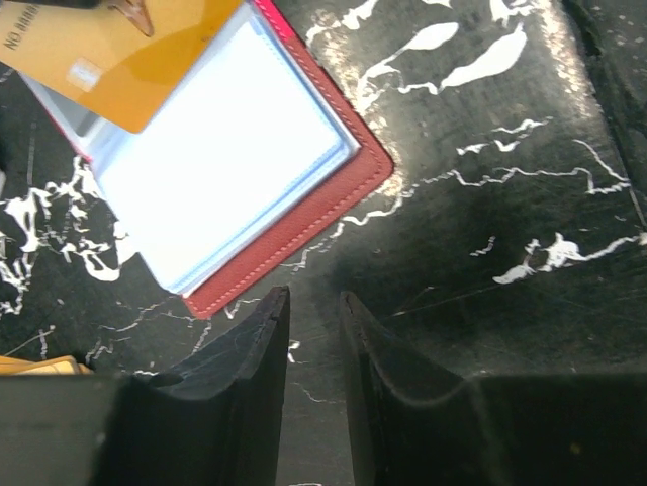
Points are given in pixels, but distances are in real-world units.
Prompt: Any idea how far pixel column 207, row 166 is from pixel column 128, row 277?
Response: Close to 7.5 cm.

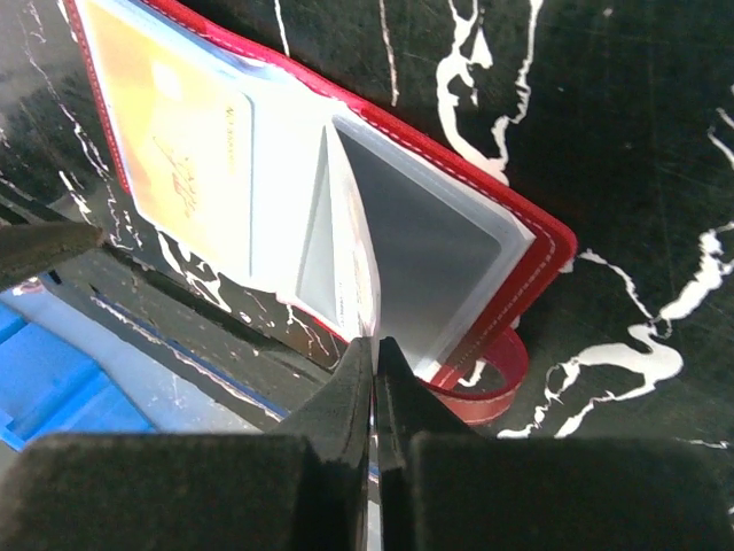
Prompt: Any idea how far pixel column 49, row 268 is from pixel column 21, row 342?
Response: Close to 56.2 cm.

